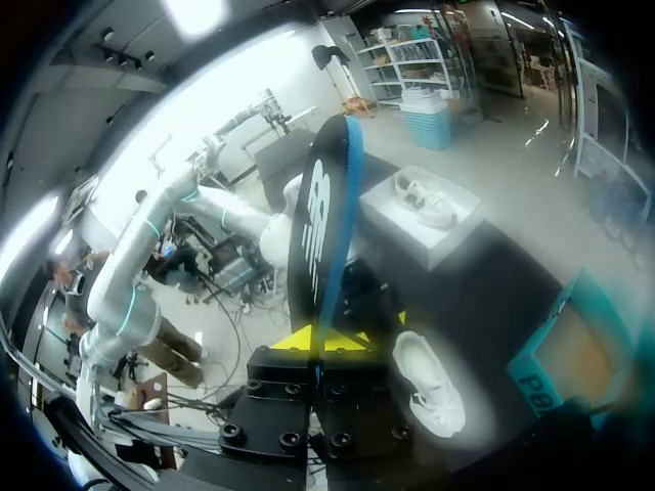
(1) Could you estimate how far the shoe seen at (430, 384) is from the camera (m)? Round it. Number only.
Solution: 0.3
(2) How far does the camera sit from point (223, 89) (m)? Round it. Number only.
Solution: 2.9
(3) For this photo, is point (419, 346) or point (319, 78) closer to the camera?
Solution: point (419, 346)
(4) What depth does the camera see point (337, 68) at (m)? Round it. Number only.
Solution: 3.4
